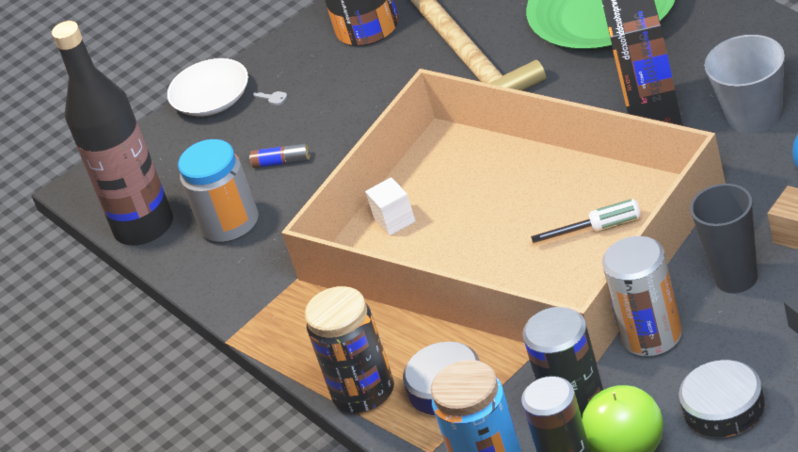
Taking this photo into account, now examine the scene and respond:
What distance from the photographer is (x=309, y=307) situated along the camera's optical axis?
285.8cm

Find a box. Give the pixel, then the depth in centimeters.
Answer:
(642, 59), 305.5 centimeters

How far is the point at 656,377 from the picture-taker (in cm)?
284.8

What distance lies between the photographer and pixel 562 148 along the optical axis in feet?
10.351

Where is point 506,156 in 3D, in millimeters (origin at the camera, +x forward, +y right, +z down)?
(3167, 127, -81)

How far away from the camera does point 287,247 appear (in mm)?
3062

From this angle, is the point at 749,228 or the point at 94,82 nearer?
the point at 749,228

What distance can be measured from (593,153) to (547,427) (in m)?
0.546

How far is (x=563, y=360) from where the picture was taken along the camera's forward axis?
2.749m

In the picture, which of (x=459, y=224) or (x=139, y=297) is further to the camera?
(x=139, y=297)

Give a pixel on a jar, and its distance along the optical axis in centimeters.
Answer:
(472, 409), 268.1 centimeters

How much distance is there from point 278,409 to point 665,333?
4.324 ft

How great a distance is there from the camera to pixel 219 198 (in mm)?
3129

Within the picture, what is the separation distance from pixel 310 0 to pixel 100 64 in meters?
0.395

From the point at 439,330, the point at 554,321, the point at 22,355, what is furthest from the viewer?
the point at 22,355

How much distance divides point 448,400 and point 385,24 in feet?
2.691

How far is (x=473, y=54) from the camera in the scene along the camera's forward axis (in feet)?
10.803

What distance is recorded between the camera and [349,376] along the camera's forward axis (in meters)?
2.868

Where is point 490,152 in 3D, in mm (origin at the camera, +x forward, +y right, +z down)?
(3181, 108, -87)
